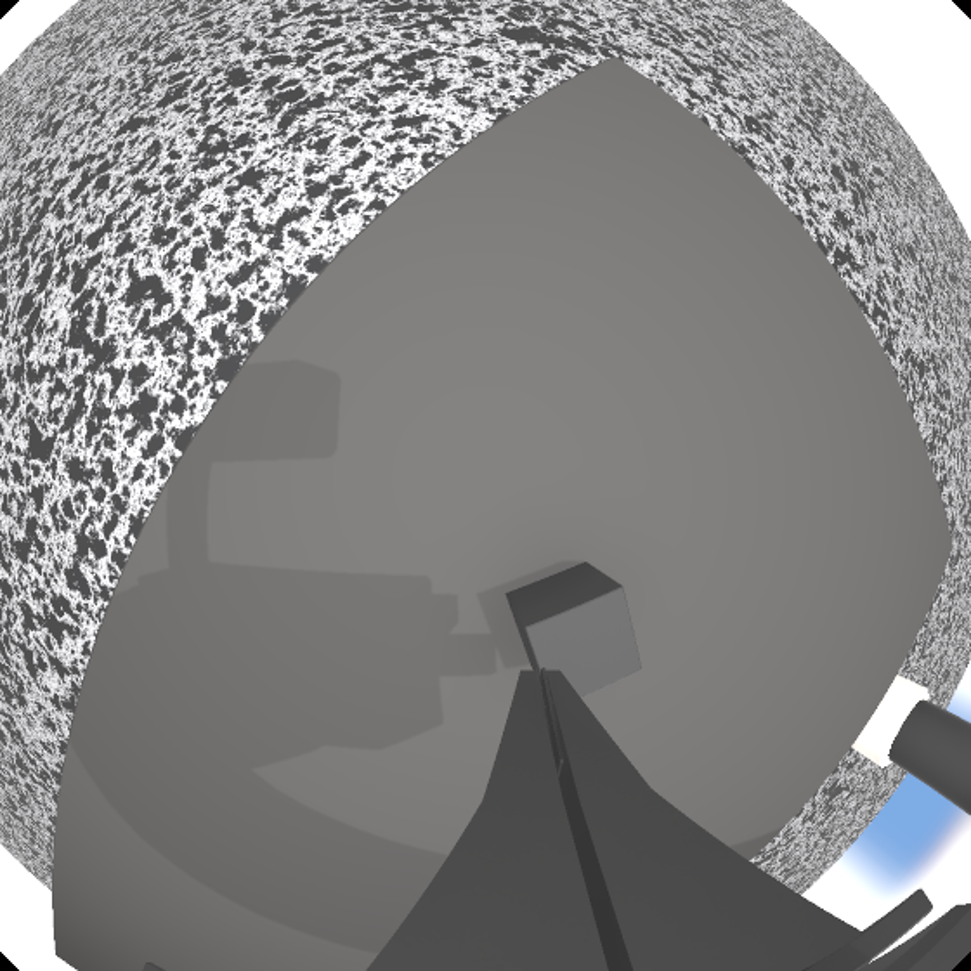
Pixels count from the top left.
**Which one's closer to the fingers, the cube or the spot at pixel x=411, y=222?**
The cube.

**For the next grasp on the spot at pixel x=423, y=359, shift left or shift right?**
Left.

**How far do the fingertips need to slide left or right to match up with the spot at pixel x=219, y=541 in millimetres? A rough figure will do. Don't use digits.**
Left: one hundred seventeen millimetres.

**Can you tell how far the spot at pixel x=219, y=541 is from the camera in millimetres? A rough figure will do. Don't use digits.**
One hundred forty millimetres.

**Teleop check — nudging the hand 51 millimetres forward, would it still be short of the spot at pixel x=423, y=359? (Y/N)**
Y.

